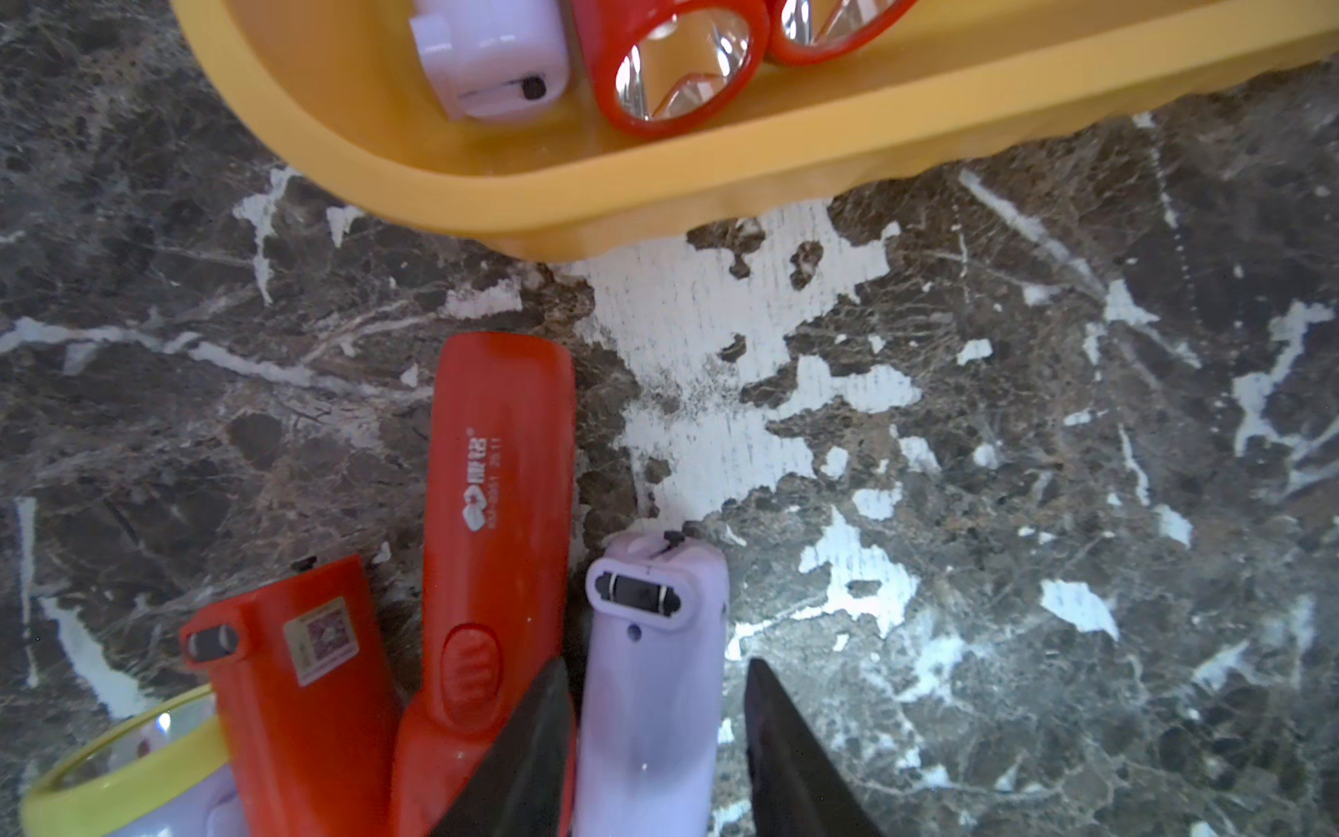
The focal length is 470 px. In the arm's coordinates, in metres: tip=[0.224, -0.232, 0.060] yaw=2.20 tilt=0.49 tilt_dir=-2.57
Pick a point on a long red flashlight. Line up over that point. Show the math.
Long red flashlight: pixel (500, 462)
Spot straight below the gripper: (653, 645)
Error right in the image ≈ -0.036 m
Error up in the image ≈ 0.041 m
Image right, in the arm's axes = (cos(yaw), sin(yaw)) = (cos(2.20), sin(2.20)) = (-0.589, 0.808)
Image up, in the arm's axes = (-sin(yaw), cos(yaw)) = (-0.808, -0.589)
Move = error right × image right + error up × image up = -0.036 × (-0.589, 0.808) + 0.041 × (-0.808, -0.589) = (-0.012, -0.053) m
New position = tip + move = (0.224, -0.232) + (-0.012, -0.053) = (0.212, -0.285) m
Distance to move = √((-0.012)² + (-0.053)²) = 0.054 m
Already lined up (within 0.02 m)? 0.054 ≥ 0.02, so no
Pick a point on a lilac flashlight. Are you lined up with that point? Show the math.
Lilac flashlight: pixel (655, 602)
Spot straight below the gripper: (653, 645)
Error right in the image ≈ 0.000 m
Error up in the image ≈ 0.010 m
Image right, in the arm's axes = (cos(yaw), sin(yaw)) = (cos(2.20), sin(2.20)) = (-0.589, 0.808)
Image up, in the arm's axes = (-sin(yaw), cos(yaw)) = (-0.808, -0.589)
Move = error right × image right + error up × image up = 0.000 × (-0.589, 0.808) + 0.010 × (-0.808, -0.589) = (-0.008, -0.006) m
New position = tip + move = (0.224, -0.232) + (-0.008, -0.006) = (0.216, -0.238) m
Distance to move = √((-0.008)² + (-0.006)²) = 0.010 m
Lined up (within 0.02 m)? 0.010 < 0.02, so yes
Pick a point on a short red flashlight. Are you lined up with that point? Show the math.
Short red flashlight: pixel (298, 672)
Spot straight below the gripper: (653, 645)
Error right in the image ≈ -0.086 m
Error up in the image ≈ -0.008 m
Image right, in the arm's axes = (cos(yaw), sin(yaw)) = (cos(2.20), sin(2.20)) = (-0.589, 0.808)
Image up, in the arm's axes = (-sin(yaw), cos(yaw)) = (-0.808, -0.589)
Move = error right × image right + error up × image up = -0.086 × (-0.589, 0.808) + (-0.008) × (-0.808, -0.589) = (0.057, -0.065) m
New position = tip + move = (0.224, -0.232) + (0.057, -0.065) = (0.281, -0.297) m
Distance to move = √(0.057² + (-0.065)²) = 0.086 m
Lined up (within 0.02 m)? 0.086 ≥ 0.02, so no
